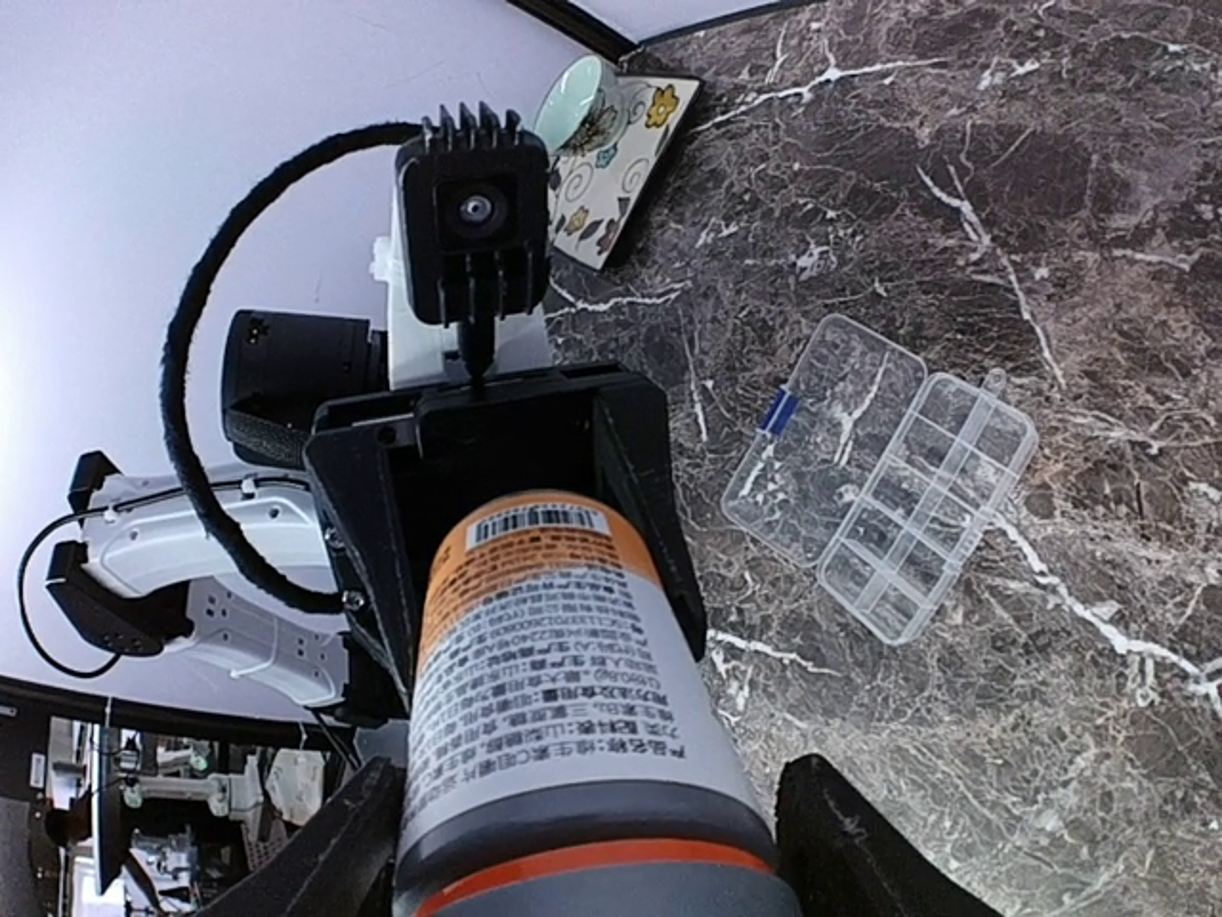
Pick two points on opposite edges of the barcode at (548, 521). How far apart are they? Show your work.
Physical span ≈ 2.7 cm
Opposite edges: (468, 530), (603, 516)
Apparent span = √((603 − 468)² + (530 − 516)²) = 136 px
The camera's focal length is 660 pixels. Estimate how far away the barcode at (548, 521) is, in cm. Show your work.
Distance = focal length × physical span ÷ apparent span = 660 × 2.7 ÷ 136 = 13.1 cm
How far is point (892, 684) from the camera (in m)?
0.29
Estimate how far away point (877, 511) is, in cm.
32.6
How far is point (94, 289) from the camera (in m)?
0.54
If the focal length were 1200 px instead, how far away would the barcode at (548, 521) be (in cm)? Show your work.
Distance = focal length × physical span ÷ apparent span = 1200 × 2.7 ÷ 136 = 23.8 cm
